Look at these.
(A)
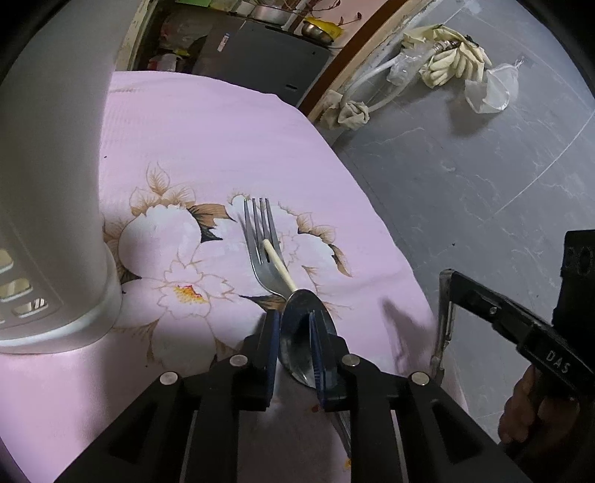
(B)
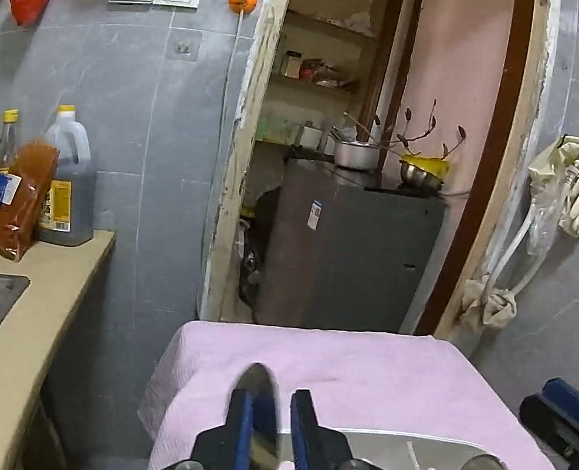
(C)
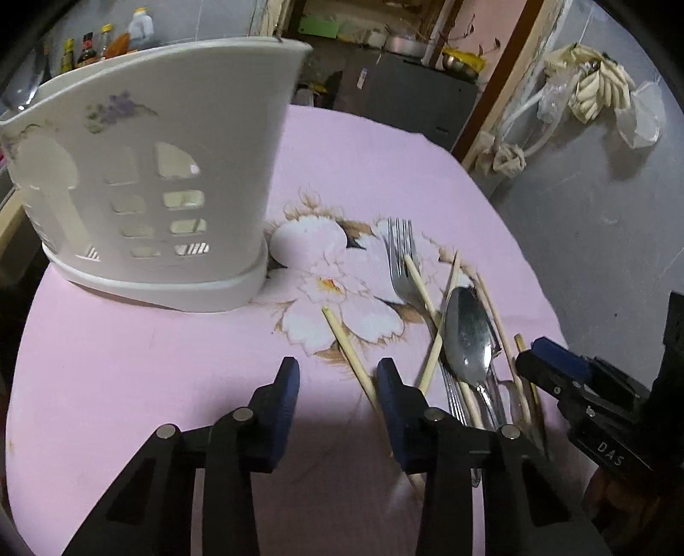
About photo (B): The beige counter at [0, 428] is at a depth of 0.207 metres.
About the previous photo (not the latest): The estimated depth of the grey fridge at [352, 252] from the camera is 1.243 metres.
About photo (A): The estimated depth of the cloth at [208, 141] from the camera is 0.186 metres.
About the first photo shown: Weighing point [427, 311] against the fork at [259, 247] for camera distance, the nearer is the fork at [259, 247].
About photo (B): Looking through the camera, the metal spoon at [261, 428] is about 0.110 metres away.
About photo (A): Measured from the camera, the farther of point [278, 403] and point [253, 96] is point [253, 96].
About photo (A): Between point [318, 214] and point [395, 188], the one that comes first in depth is point [318, 214].
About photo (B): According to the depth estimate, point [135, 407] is 0.823 metres from the camera.
